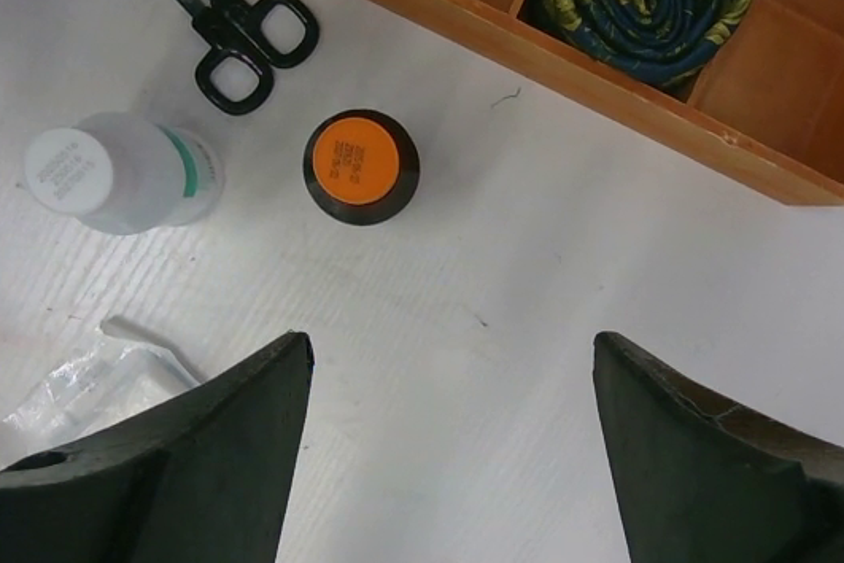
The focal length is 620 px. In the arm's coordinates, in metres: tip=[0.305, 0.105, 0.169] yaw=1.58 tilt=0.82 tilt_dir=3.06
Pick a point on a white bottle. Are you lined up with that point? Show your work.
White bottle: pixel (118, 172)
Where the gripper would land if lowered straight down: (424, 282)
Gap right in the picture ≈ -0.103 m
Gap up in the picture ≈ 0.045 m
Picture right, in the arm's axes = (cos(yaw), sin(yaw)) = (cos(1.58), sin(1.58)) = (-0.009, 1.000)
Picture up, in the arm's axes = (-sin(yaw), cos(yaw)) = (-1.000, -0.009)
Move = gap right · picture right + gap up · picture up = -0.103 · (-0.009, 1.000) + 0.045 · (-1.000, -0.009) = (-0.044, -0.103) m
Target = tip + move = (0.305, 0.105) + (-0.044, -0.103) = (0.261, 0.002) m
Length of the move = √((-0.044)² + (-0.103)²) = 0.112 m
Lined up (within 0.02 m)? 0.112 ≥ 0.02, so no
